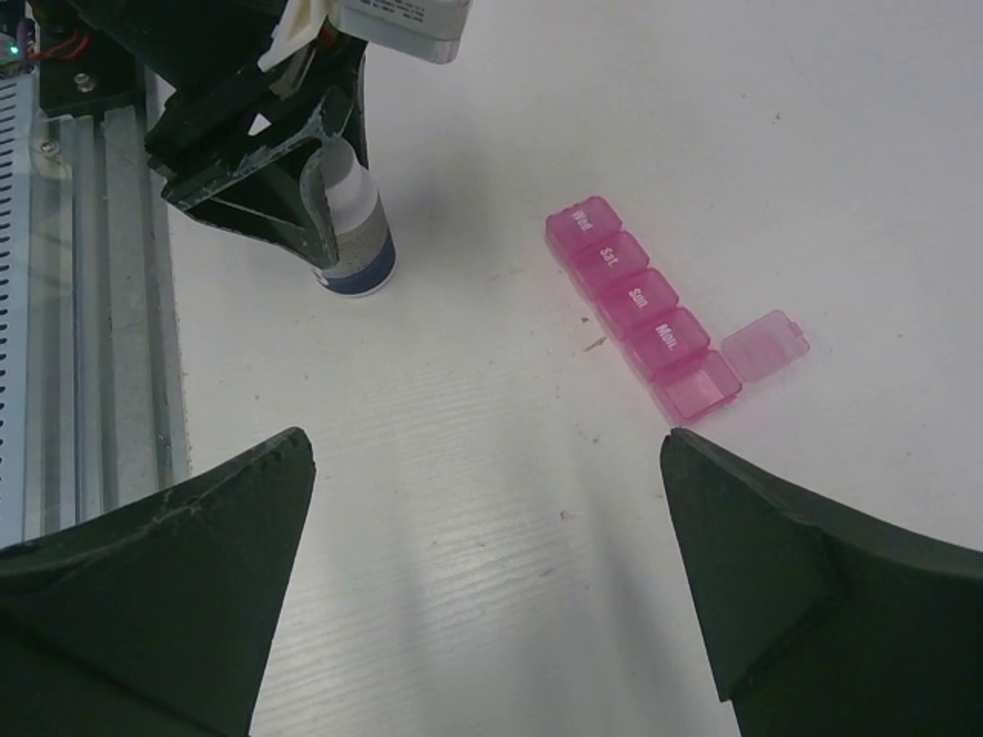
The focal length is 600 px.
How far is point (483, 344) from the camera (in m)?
0.34
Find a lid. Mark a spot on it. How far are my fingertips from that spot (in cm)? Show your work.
Where the fingertips would meet: pixel (488, 443), depth ≈ 14.9 cm
Lid: pixel (773, 341), depth ≈ 30.9 cm
Ahead = object depth − fingertip depth = 30.9 − 14.9 = 16.0 cm
Right of the fingertips ≈ 14.7 cm
Down from the fingertips ≈ -3.4 cm
Total distance = √(ahead² + right² + down²) = √(16.0² + 14.7² + (-3.4)²) = 22.0 cm
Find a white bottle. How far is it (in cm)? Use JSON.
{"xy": [366, 249], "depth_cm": 33.1}
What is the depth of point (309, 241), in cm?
29.3
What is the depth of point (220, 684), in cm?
10.0
